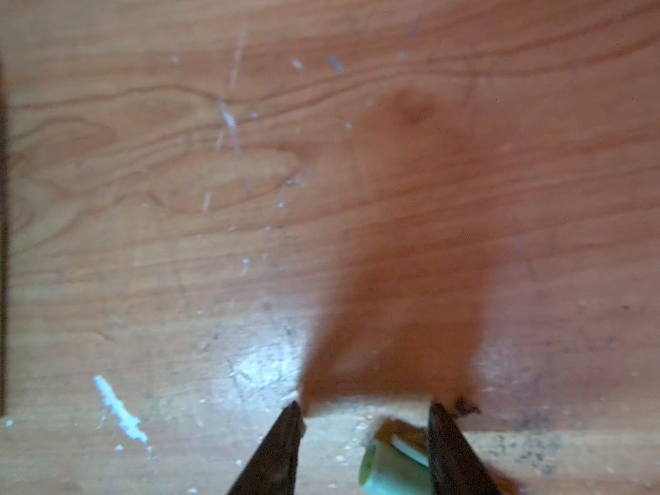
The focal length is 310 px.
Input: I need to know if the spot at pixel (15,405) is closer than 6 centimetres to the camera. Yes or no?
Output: no
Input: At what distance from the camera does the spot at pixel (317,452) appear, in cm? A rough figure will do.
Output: about 11 centimetres
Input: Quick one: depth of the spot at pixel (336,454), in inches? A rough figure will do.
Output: about 4 inches
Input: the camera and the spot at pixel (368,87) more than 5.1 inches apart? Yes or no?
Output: no
